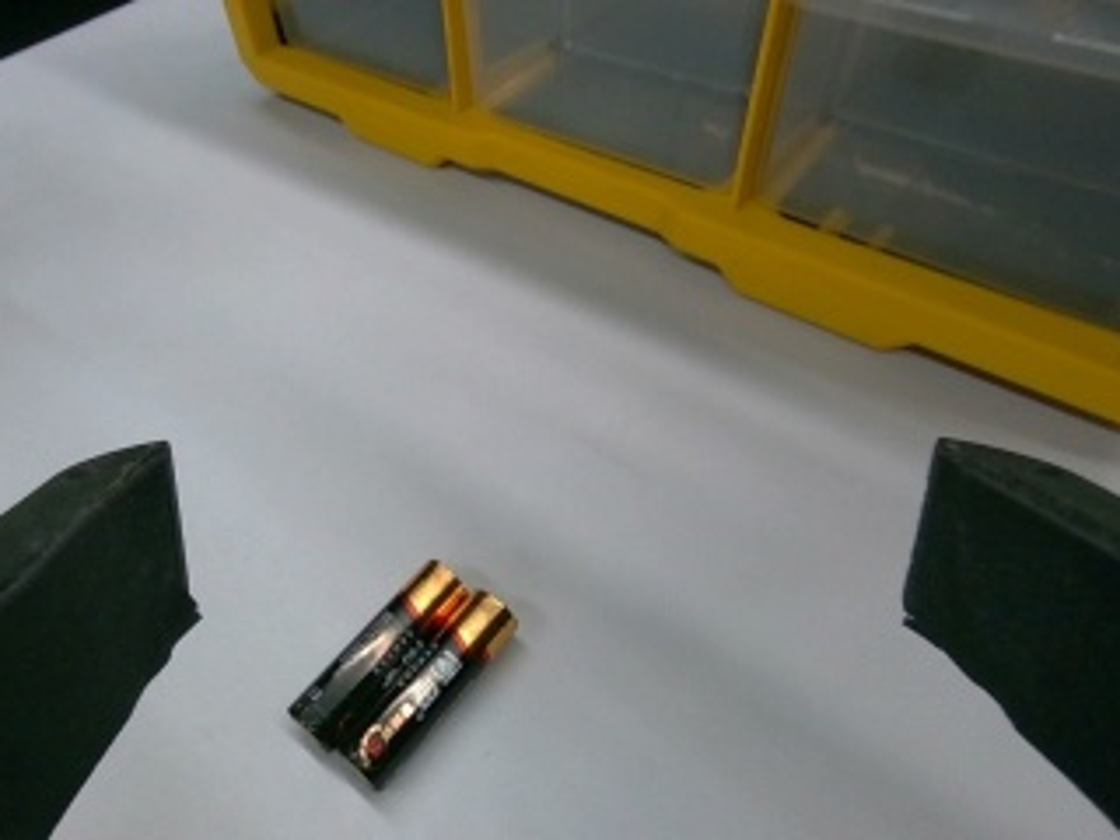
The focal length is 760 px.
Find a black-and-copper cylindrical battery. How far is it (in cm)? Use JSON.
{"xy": [477, 638], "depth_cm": 17.7}
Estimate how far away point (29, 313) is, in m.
0.289
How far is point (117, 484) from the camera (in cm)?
7.9
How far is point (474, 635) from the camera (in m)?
0.177
